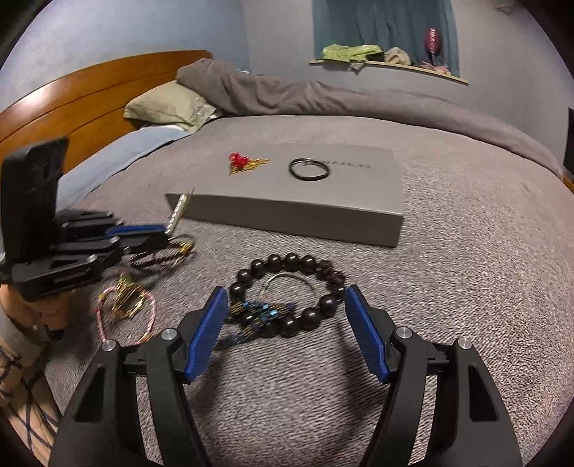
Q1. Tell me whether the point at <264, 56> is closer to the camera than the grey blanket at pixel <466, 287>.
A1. no

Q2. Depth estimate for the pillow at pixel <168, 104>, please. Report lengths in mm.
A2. approximately 784 mm

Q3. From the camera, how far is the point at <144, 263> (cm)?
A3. approximately 19.7 cm

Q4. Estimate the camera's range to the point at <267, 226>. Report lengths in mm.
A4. approximately 227 mm

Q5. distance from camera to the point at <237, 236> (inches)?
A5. approximately 9.0 in

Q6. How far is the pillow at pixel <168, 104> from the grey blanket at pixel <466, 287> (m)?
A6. approximately 1.144 m

